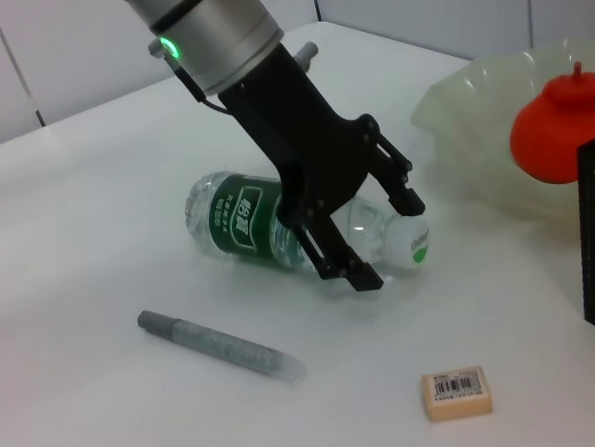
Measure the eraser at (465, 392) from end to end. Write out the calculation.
True span ≈ 3.2 cm
Opposite edges: (425, 399), (488, 389)
Span in the image = √((488 - 425)² + (399 - 389)²) = 64 px
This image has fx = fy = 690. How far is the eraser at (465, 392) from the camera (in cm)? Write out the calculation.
Distance = focal length · true span / span in the image = 690 · 3.2 / 64 = 34.5 cm
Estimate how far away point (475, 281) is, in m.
0.437
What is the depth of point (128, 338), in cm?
46.1
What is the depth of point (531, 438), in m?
0.332
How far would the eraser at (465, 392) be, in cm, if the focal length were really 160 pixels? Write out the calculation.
Distance = focal length · true span / span in the image = 160 · 3.2 / 64 = 8.0 cm
